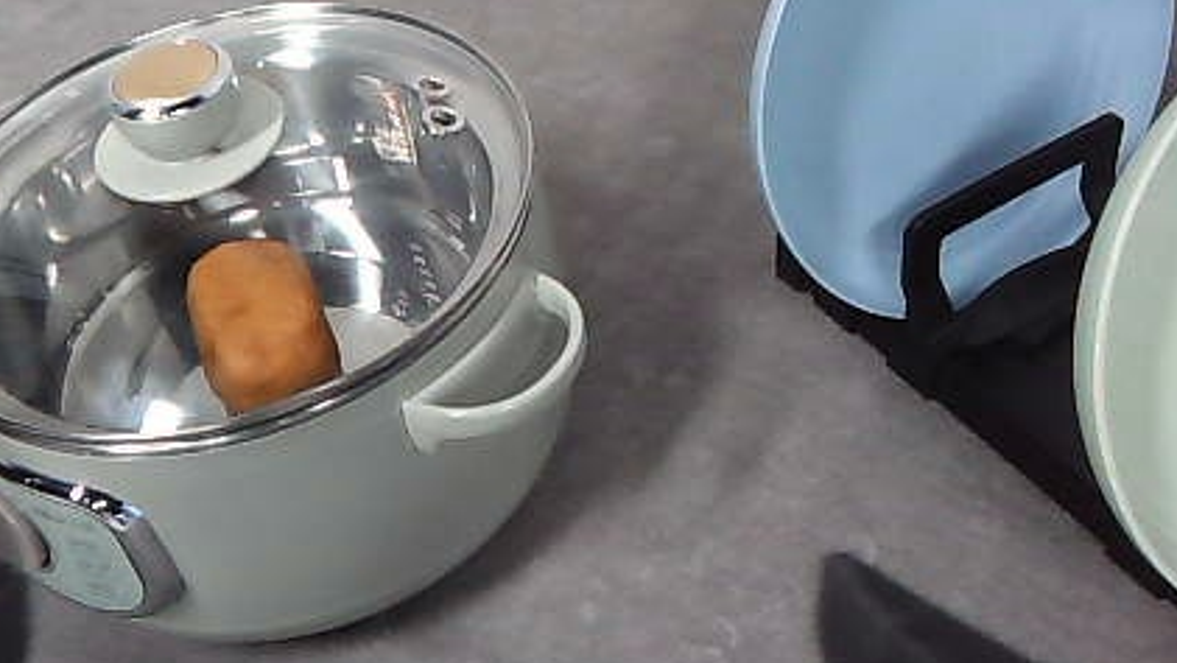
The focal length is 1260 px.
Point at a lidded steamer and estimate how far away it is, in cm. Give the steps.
Position in the image: (317, 530)
Opposite edges: (165, 30), (329, 626)
Span in pixels = √((329 − 165)² + (626 − 30)²) = 618 px
True span ≈ 22.3 cm
Distance = focal length × true span ÷ span in pixels = 1260 × 22.3 ÷ 618 = 45.5 cm
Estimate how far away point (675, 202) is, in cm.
63.0
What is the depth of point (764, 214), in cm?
61.3
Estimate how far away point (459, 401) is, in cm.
41.8
